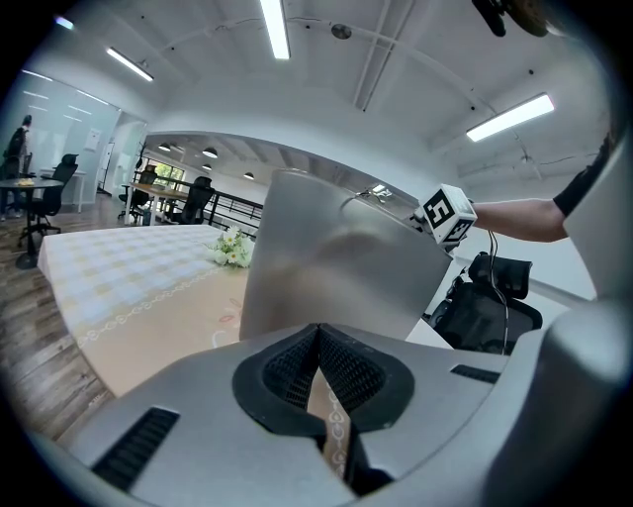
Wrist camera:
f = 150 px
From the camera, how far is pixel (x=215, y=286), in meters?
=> approx. 0.342 meters
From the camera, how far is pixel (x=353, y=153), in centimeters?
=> approx. 271.9 centimeters
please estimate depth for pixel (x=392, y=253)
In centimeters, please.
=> approx. 18.4 centimeters
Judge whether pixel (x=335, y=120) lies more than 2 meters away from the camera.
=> yes
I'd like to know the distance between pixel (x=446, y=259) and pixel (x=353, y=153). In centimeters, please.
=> approx. 326.3 centimeters
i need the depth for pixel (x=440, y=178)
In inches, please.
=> approx. 107.7 inches
